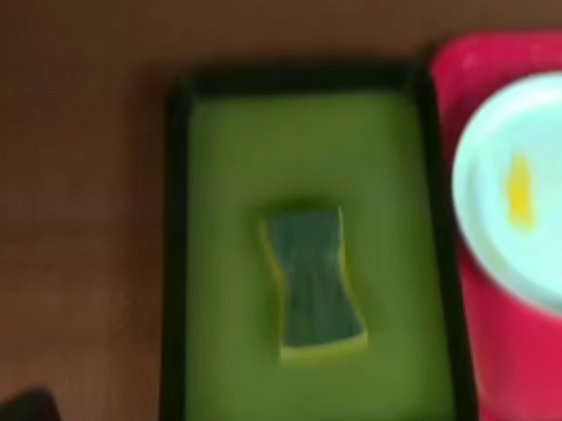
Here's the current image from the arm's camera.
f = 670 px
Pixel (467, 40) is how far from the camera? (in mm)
518mm
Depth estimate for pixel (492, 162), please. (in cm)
49.2cm
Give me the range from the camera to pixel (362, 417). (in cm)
43.3cm
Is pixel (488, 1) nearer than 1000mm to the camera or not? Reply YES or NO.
YES
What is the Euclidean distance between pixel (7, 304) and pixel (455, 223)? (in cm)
30.9cm
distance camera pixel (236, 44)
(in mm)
551mm
